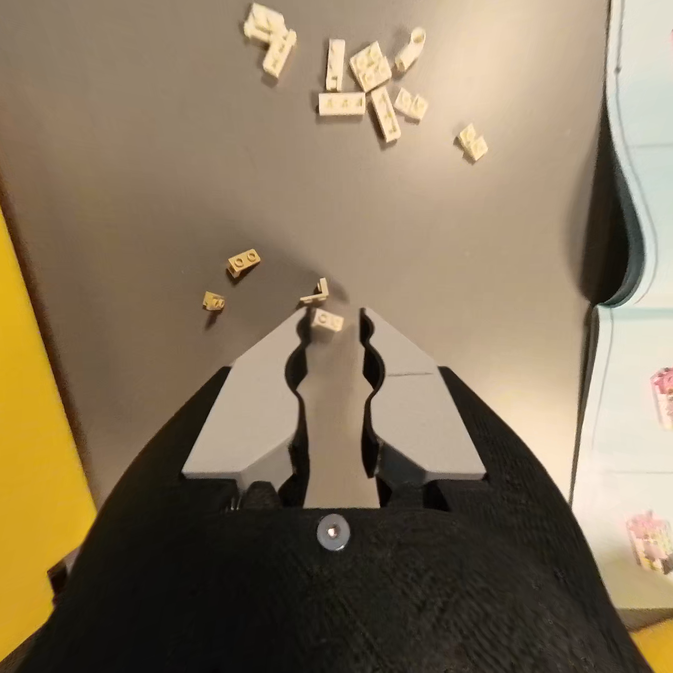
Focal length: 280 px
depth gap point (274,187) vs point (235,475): 9.3 cm
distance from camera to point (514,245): 16.0 cm
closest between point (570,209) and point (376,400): point (376,400)
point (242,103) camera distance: 15.1 cm
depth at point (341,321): 16.5 cm
